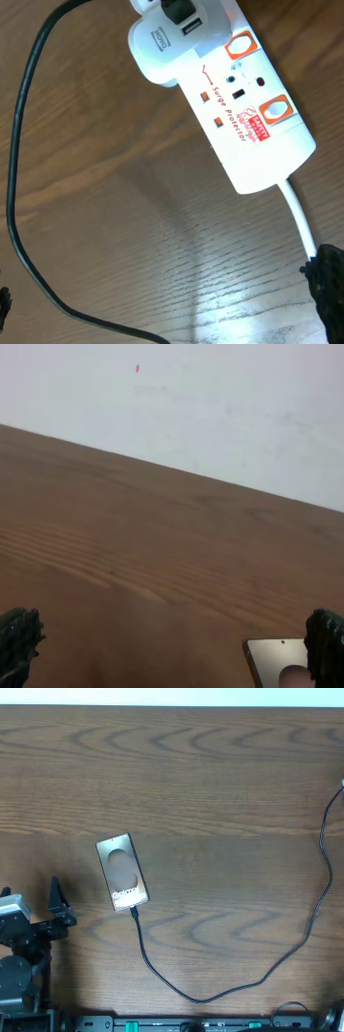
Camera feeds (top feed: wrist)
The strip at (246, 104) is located 175 mm from the end effector's fingertips.
